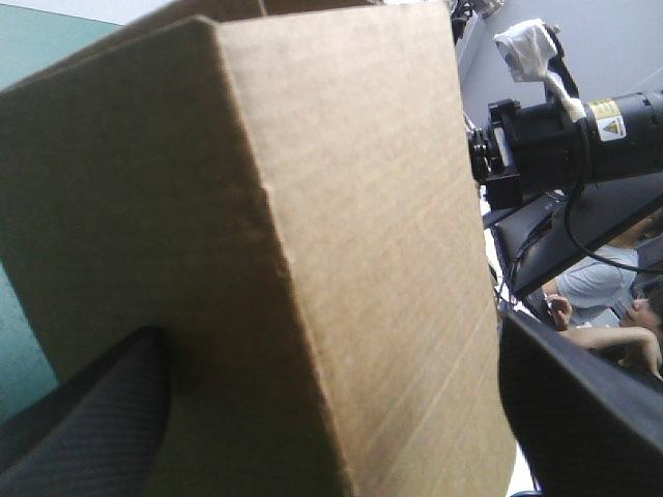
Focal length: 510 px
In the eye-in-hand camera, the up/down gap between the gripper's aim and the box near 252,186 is 46 mm up.
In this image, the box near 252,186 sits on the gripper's left.
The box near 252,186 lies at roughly 91 mm from the camera.
